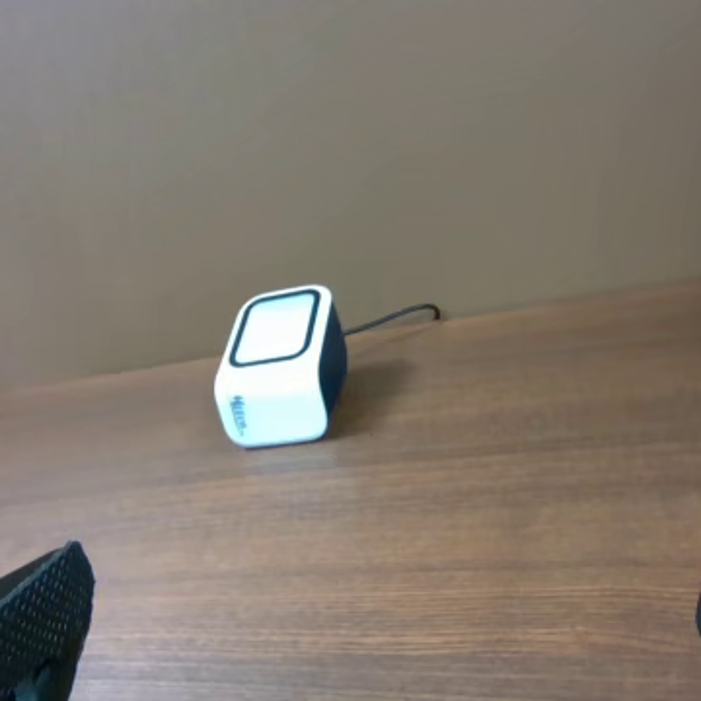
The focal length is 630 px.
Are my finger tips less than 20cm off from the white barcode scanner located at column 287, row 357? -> No
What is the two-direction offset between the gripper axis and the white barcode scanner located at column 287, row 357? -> 8.7cm left, then 14.0cm down
